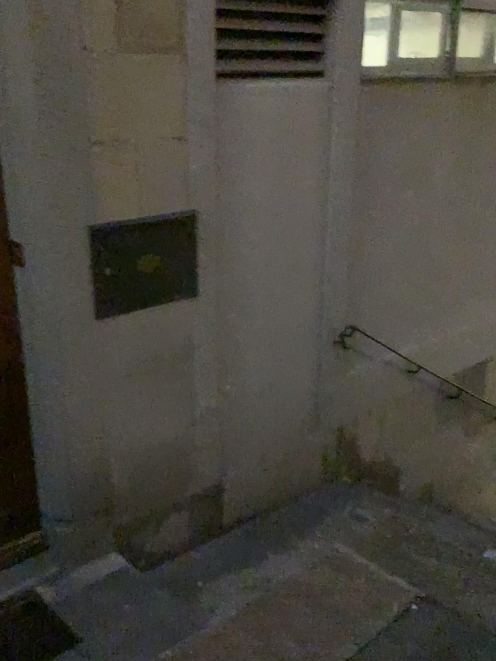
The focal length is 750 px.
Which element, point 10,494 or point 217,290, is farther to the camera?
point 217,290

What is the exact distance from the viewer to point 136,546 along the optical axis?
3147 millimetres

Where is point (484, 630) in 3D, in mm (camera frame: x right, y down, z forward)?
(616, 783, 1960)

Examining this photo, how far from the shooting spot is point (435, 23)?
3837mm

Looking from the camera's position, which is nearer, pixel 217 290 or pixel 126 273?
pixel 126 273

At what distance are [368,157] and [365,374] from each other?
1.14 m

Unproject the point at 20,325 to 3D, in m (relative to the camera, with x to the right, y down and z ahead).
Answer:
(-0.83, -0.02, 2.70)

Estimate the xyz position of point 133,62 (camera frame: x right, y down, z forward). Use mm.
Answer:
(-393, -921, 2560)

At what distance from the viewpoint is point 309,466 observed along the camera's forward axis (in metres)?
3.87

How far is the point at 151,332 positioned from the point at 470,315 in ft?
8.00

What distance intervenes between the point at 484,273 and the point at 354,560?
9.41 ft

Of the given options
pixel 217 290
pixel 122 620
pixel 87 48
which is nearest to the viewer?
pixel 87 48

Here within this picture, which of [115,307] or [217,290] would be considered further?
[217,290]

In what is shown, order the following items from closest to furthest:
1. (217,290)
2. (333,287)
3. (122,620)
(122,620)
(217,290)
(333,287)

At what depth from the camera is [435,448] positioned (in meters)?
4.69

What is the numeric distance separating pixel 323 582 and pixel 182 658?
49 centimetres

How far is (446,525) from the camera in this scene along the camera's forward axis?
10.9 ft

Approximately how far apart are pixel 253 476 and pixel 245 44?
194 centimetres

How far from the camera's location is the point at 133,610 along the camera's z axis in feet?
9.00

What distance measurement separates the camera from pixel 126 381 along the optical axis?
291 cm

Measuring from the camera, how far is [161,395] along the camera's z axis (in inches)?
120

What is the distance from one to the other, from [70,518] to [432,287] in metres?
2.42

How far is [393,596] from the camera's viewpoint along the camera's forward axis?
2.07m
